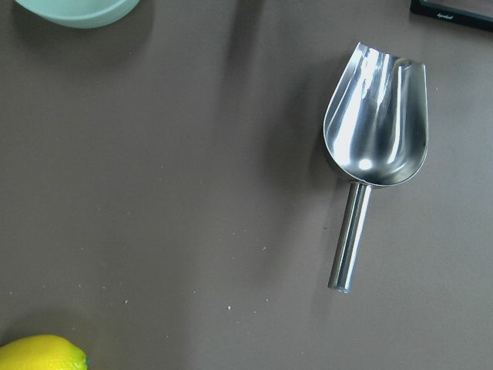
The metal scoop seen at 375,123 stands 5.4 centimetres high.
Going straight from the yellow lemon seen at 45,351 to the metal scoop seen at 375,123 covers 34.9 centimetres.
